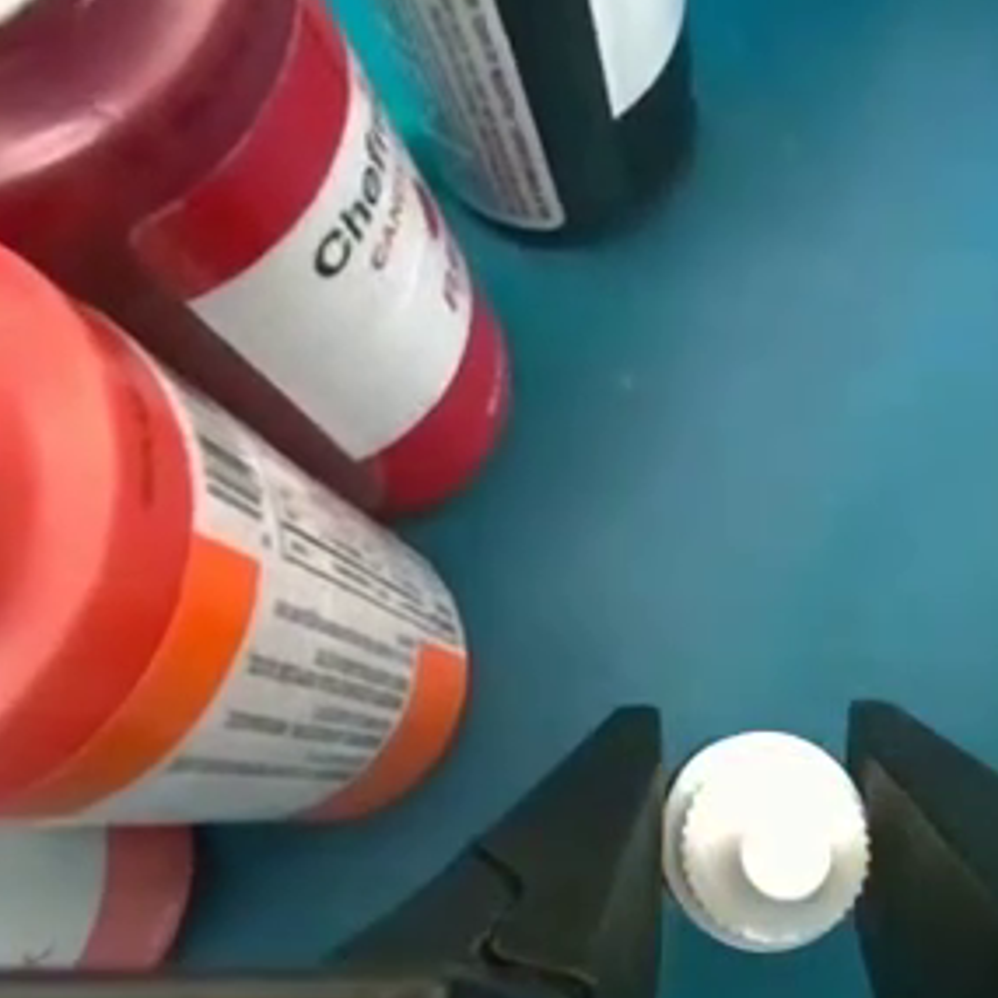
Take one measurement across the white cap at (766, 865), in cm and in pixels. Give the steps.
Actual size ≈ 1.7 cm
Edges: (766, 733), (766, 950)
Size in the image = 950 − 733 = 217 px
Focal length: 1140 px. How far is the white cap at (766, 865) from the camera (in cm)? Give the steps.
Depth = focal length × actual size ÷ size in the image = 1140 × 1.7 ÷ 217 = 8.9 cm
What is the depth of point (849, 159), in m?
0.134
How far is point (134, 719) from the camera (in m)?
0.063
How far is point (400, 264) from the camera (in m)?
0.093
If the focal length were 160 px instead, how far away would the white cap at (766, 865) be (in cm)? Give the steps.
Depth = focal length × actual size ÷ size in the image = 160 × 1.7 ÷ 217 = 1.3 cm
